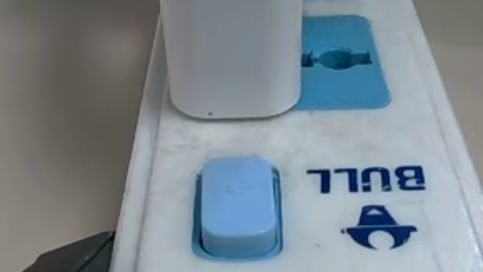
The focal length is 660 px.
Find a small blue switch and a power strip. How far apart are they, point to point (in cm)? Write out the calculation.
Small blue switch: at (237, 199), depth ≈ 9.3 cm
Power strip: at (312, 257), depth ≈ 9.1 cm
Offset in the image plane ≈ 1.3 cm
Depth offset = 9.3 - 9.1 = 0.2 cm
Distance = √(offset in the image plane² + depth offset²) = √(1.3² + 0.2²) = 1.3 cm
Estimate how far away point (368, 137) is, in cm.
10.9
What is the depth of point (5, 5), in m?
0.21
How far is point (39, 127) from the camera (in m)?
0.17
